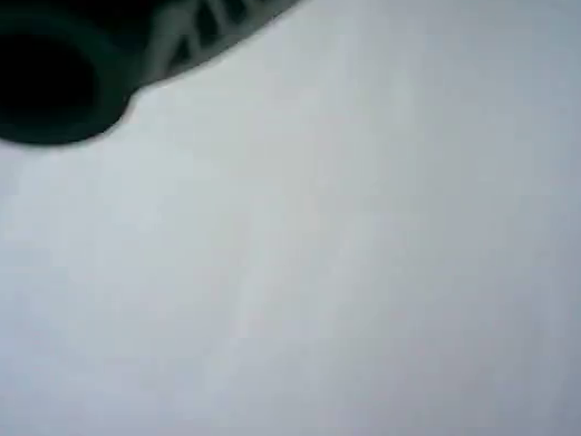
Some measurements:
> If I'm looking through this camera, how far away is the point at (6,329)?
~252 mm
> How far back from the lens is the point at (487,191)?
~245 mm
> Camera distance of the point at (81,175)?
~238 mm
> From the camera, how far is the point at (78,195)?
~240 mm
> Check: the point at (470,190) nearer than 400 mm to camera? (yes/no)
Yes
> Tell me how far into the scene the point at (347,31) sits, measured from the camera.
~229 mm
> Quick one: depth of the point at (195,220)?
~243 mm
